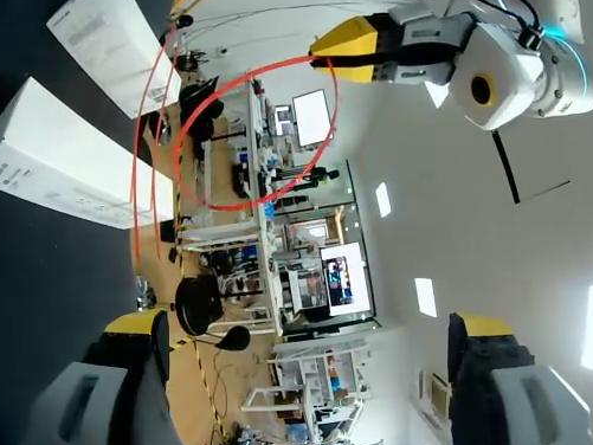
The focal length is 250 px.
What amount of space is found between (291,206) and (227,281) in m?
3.179

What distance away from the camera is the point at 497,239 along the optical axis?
5.334 feet

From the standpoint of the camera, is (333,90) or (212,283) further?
(333,90)

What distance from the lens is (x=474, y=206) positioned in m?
1.943

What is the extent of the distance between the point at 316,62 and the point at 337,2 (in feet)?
9.050

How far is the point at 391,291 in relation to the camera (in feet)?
15.701

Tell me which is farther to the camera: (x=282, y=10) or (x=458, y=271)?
(x=458, y=271)

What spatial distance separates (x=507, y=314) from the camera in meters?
1.472

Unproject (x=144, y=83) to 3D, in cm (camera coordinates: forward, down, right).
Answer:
(30.3, -21.9, -25.0)

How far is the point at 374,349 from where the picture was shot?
408.9 cm

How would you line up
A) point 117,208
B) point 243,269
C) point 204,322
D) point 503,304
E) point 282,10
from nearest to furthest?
point 117,208 < point 204,322 < point 503,304 < point 282,10 < point 243,269

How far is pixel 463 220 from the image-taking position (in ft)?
7.107

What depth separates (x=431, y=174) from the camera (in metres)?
2.706

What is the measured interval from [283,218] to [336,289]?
3762 millimetres

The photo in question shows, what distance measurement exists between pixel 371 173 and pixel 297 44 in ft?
11.312

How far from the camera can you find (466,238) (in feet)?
6.999

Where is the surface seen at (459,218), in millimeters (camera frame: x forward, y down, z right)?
(2229, -22, 1715)
